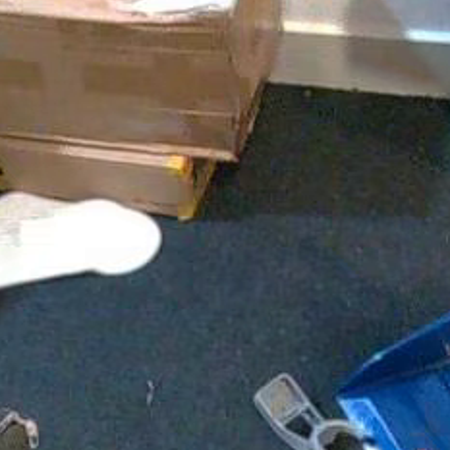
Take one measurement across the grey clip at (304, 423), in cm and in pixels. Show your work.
Real span ~ 5.3 cm
Opposite edges: (287, 445), (317, 407)
Span in the image = sqrt((317 - 287)**2 + (445 - 407)**2) = 48 px
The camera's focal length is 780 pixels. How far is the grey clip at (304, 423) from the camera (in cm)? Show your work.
Distance from the camera = focal length * real span / span in the image = 780 * 5.3 / 48 = 86.1 cm
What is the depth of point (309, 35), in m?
1.117
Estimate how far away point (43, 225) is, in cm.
106.3
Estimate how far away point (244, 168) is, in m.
1.101
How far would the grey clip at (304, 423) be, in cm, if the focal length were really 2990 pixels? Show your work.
Distance from the camera = focal length * real span / span in the image = 2990 * 5.3 / 48 = 330.1 cm
